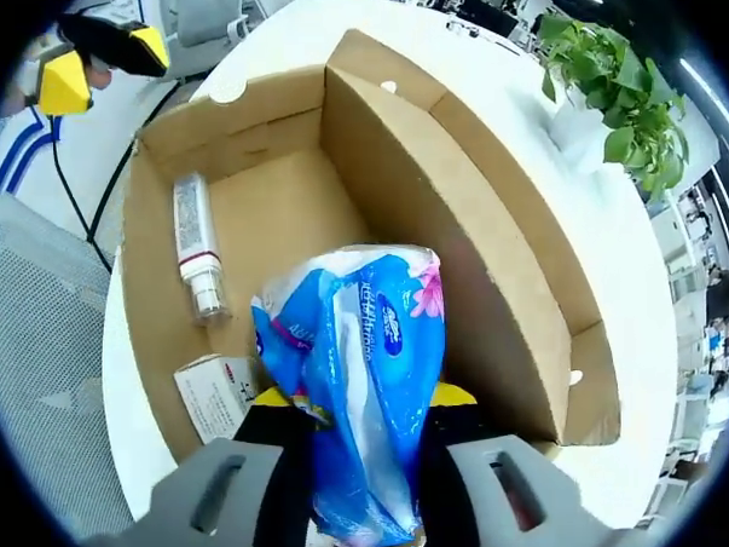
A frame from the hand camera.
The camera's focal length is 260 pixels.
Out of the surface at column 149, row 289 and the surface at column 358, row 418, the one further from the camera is the surface at column 149, row 289.
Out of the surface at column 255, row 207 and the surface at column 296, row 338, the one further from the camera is the surface at column 255, row 207.
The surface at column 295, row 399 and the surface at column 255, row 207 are 6.5 inches apart.
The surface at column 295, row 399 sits 3.0 inches from the camera.
